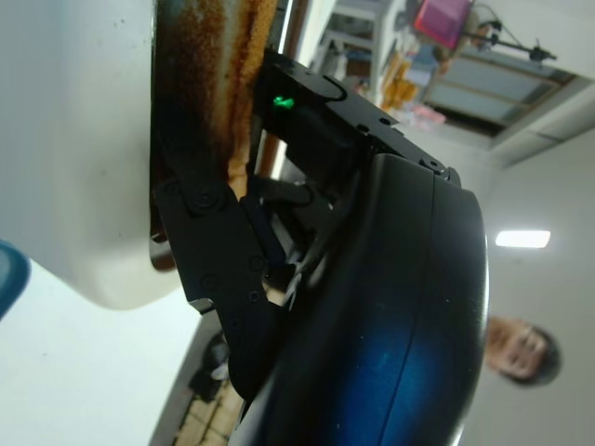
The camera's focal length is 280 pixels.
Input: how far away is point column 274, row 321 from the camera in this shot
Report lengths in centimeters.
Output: Depth: 6.9 centimeters.
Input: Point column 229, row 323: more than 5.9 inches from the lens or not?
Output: no
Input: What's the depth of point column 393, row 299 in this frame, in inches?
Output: Depth: 2.2 inches.
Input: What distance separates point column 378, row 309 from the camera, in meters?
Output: Maybe 0.055 meters.
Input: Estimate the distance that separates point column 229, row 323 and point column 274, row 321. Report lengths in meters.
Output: I get 0.011 meters.
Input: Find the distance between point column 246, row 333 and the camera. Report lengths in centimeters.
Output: Roughly 6.7 centimeters.
